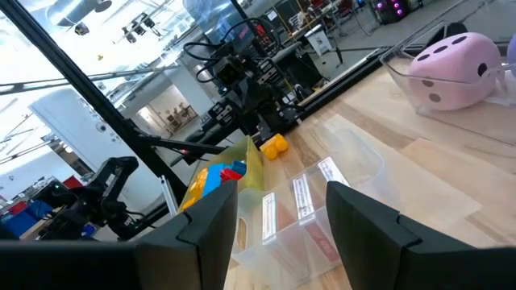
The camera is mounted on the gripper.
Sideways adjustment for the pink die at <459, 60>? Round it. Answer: right: 25 cm
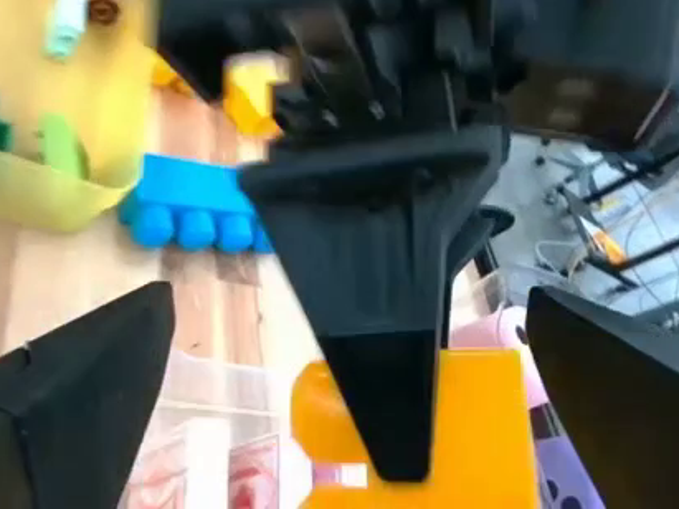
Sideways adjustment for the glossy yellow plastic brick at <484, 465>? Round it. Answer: right: 3 cm
